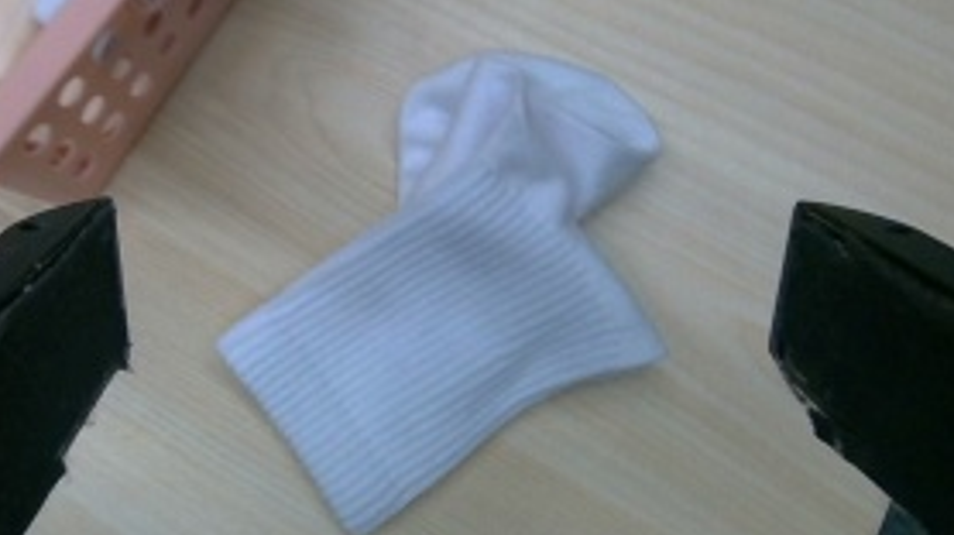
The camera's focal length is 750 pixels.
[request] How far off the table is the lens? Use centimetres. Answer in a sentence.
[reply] The camera is at 23.4 cm.
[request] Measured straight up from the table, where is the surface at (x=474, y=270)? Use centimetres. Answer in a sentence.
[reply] It's 1.8 cm up.
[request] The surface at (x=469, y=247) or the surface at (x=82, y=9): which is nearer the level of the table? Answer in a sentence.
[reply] The surface at (x=469, y=247) is lower.
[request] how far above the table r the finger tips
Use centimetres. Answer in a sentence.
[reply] The tips are 12.3 cm up.
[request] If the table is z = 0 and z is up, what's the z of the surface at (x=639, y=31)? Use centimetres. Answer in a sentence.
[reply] Its height is 0.0 cm.
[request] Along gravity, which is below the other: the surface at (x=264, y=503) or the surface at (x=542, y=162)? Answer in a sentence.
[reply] The surface at (x=264, y=503) is lower.
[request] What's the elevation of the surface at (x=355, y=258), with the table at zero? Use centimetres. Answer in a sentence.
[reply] Its height is 1.9 cm.
